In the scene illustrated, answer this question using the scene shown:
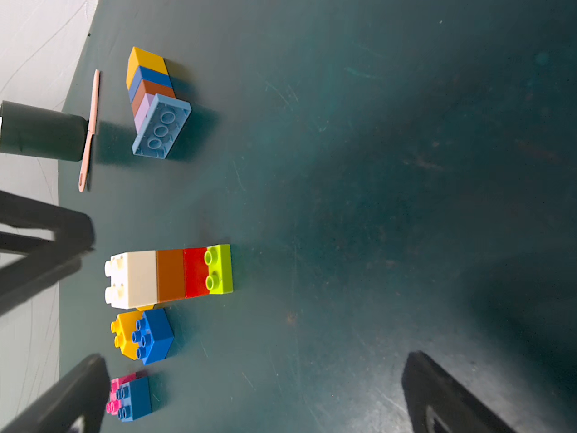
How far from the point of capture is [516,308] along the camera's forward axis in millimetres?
116

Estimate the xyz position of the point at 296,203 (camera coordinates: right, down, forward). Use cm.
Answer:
(0.3, -0.8, 17.7)

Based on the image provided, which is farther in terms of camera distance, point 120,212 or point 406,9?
point 120,212

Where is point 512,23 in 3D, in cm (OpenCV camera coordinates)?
(7.8, -6.4, 11.8)

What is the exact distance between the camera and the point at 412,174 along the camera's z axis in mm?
138

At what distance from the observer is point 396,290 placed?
14.0cm

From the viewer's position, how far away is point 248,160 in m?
0.204

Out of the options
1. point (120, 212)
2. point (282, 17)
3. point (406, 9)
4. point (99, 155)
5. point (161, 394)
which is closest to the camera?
point (406, 9)

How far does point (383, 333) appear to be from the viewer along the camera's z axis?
14.3 centimetres

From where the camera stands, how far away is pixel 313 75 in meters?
0.172

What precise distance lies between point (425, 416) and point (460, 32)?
128mm

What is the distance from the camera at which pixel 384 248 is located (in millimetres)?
144

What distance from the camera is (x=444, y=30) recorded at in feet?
0.430

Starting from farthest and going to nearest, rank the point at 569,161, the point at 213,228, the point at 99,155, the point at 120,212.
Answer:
the point at 99,155 → the point at 120,212 → the point at 213,228 → the point at 569,161

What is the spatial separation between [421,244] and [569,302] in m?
0.044

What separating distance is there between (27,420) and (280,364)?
0.134m

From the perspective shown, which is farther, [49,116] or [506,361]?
[49,116]

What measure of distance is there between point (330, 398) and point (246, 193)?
0.118 m

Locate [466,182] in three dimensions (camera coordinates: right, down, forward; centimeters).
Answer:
(6.6, -1.3, 12.6)

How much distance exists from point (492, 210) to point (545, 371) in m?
0.049

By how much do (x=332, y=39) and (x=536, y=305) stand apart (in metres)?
0.139

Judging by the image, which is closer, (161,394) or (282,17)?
(282,17)

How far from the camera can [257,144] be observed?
0.199 meters
